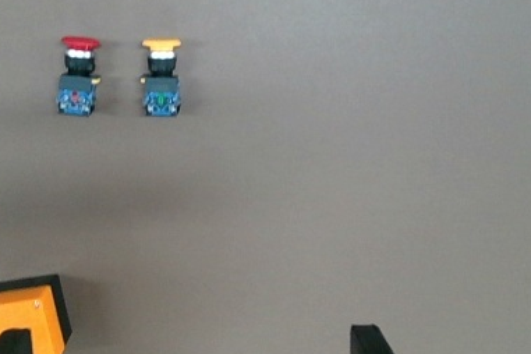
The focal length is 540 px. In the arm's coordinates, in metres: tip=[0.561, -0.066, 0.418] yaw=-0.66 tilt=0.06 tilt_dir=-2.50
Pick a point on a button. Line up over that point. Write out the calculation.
Button: at (78, 73)
Going straight down, the gripper lands at: (219, 128)
Gap right in the image ≈ -0.141 m
Gap up in the image ≈ 0.061 m
Image right, in the arm's axes = (cos(yaw), sin(yaw)) = (cos(-0.66), sin(-0.66)) = (0.790, -0.613)
Image up, in the arm's axes = (-sin(yaw), cos(yaw)) = (0.613, 0.790)
Move = gap right · image right + gap up · image up = -0.141 · (0.790, -0.613) + 0.061 · (0.613, 0.790) = (-0.074, 0.135) m
Target = tip + move = (0.561, -0.066) + (-0.074, 0.135) = (0.487, 0.069) m
Distance to move = √((-0.074)² + 0.135²) = 0.154 m
Lined up before the move (within 0.02 m)? 0.154 ≥ 0.02, so no
